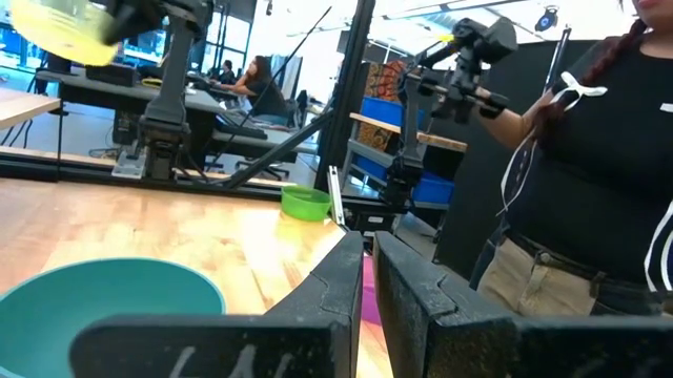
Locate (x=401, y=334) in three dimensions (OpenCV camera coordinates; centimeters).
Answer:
(1.4, 3.3, 7.8)

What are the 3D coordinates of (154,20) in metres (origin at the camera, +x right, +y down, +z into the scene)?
(-0.264, -0.245, 0.479)

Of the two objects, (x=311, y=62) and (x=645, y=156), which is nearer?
(x=645, y=156)

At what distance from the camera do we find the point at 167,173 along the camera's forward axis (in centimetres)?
69.7

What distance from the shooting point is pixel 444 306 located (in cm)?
6.2

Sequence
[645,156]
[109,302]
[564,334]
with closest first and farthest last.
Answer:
1. [564,334]
2. [109,302]
3. [645,156]

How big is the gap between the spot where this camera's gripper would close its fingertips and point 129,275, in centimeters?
29.5

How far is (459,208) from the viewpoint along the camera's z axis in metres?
2.727

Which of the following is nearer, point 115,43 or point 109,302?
point 109,302

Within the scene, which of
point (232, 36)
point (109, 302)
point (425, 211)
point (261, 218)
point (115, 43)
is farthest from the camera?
point (232, 36)

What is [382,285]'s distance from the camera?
3.61 inches

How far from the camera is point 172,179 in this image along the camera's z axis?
0.710 metres

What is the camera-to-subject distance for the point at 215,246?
1.733ft

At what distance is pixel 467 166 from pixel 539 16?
1899mm

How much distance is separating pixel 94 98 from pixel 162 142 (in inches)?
15.89

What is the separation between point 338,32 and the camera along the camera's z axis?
397.2cm

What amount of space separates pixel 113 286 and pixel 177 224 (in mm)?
269

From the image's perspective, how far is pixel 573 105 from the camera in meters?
0.609

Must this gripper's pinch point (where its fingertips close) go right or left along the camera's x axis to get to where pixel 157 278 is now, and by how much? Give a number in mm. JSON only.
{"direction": "left", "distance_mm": 183}

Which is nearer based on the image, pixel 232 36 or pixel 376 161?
pixel 376 161

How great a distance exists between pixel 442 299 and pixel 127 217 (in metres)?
0.597

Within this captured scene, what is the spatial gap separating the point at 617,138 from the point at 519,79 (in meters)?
1.740

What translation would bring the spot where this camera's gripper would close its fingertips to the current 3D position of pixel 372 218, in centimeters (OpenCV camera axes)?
(8.2, 5.5, 83.1)

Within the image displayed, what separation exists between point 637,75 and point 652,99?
5.0 centimetres

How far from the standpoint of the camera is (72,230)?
1.527 ft

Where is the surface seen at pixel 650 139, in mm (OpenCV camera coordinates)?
(478, -81, 517)

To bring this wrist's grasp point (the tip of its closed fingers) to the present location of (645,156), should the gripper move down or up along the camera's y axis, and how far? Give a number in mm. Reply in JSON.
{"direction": "up", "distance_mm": 73}
